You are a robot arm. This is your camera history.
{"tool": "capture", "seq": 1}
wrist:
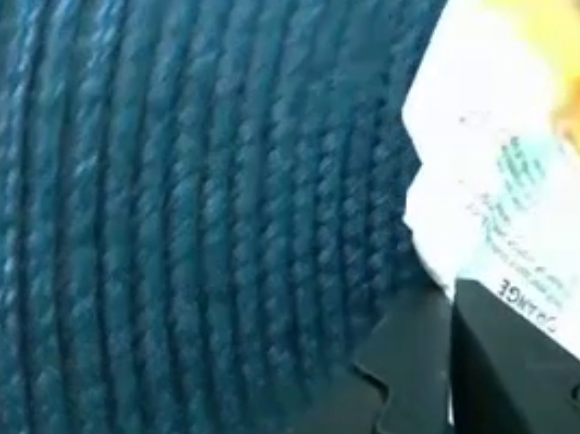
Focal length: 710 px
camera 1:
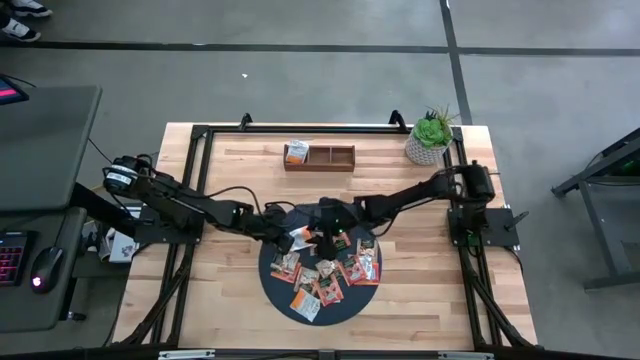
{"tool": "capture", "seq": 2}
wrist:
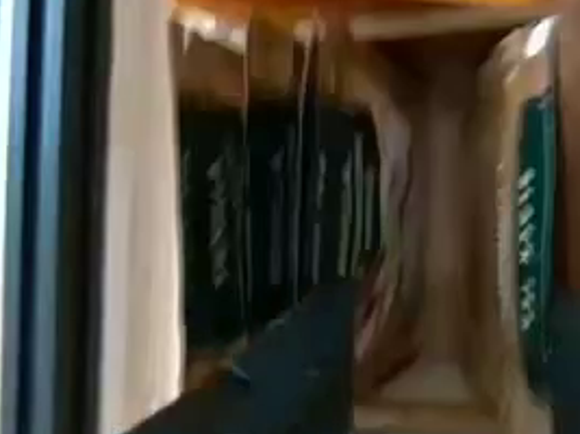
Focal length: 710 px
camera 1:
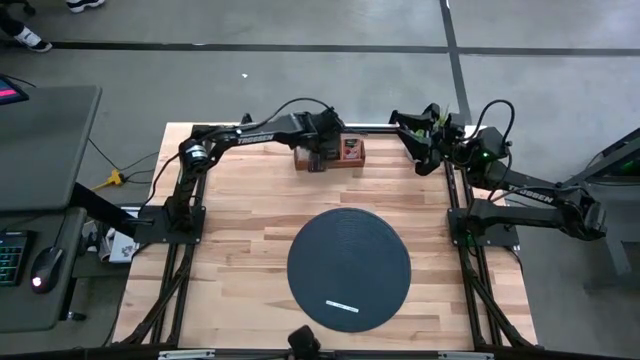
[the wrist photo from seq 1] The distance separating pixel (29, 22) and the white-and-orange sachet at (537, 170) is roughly 88mm.
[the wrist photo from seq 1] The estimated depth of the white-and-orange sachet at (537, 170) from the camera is 127mm.
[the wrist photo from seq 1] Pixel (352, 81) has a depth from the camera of 121mm.
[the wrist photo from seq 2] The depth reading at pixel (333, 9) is 124mm.
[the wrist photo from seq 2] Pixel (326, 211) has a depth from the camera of 120mm.
